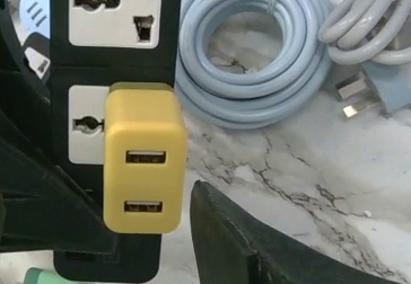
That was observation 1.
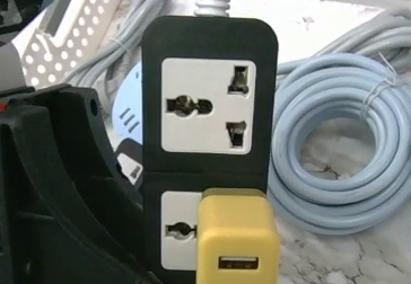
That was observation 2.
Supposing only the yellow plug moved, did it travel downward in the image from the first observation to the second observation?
yes
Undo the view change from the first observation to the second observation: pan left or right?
right
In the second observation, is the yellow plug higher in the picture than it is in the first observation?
no
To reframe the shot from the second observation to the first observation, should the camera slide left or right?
right
